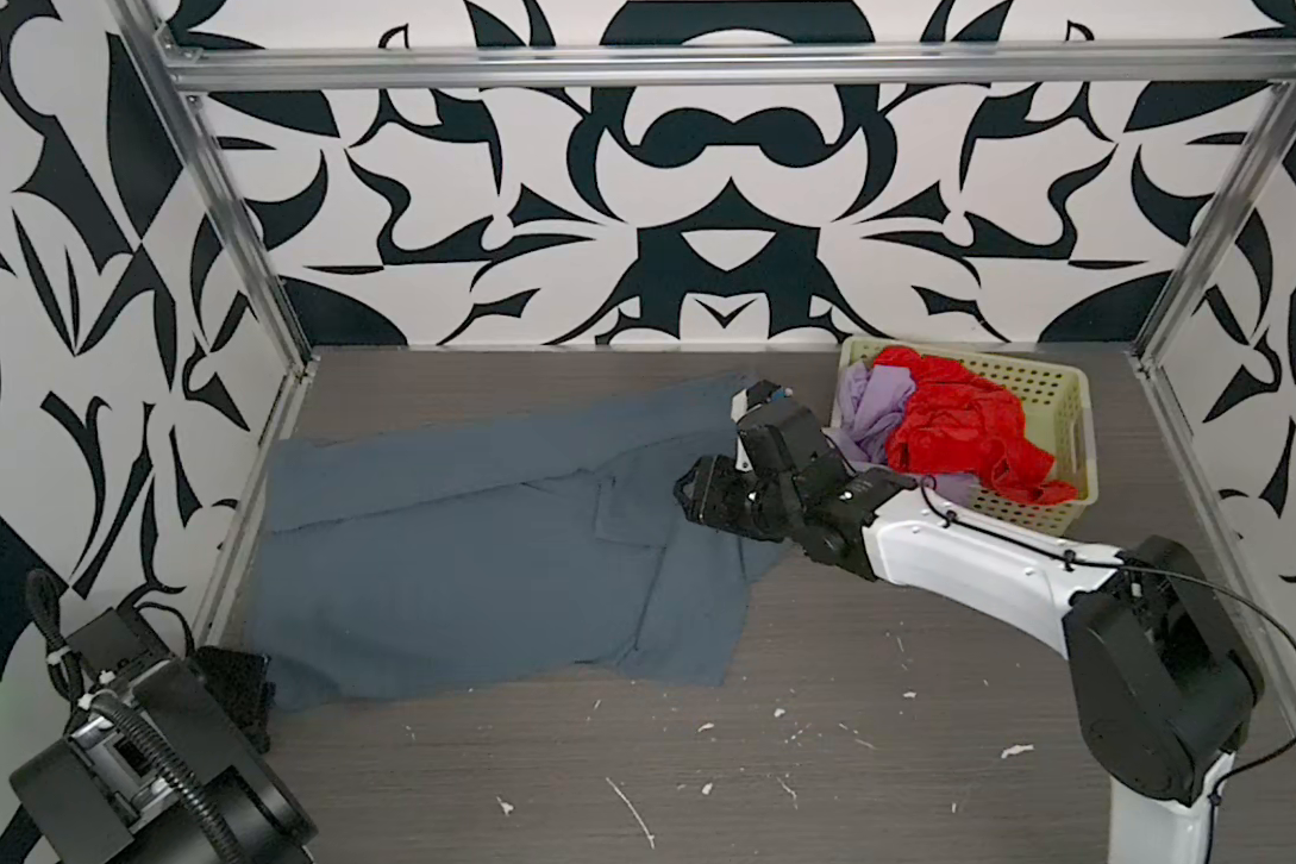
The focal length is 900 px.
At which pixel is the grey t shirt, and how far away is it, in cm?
(556, 528), 105.1 cm
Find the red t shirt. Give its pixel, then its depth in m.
(955, 423), 1.003 m
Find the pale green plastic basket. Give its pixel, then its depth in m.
(1056, 401), 1.140 m
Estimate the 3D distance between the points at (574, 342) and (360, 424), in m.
0.310
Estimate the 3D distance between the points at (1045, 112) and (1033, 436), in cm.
38.3
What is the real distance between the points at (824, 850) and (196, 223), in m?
0.976
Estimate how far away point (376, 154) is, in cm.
104.6
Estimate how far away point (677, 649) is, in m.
0.937
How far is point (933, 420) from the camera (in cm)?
99.6
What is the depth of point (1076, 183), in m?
1.094
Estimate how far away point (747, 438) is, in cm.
74.2
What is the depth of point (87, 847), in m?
0.441
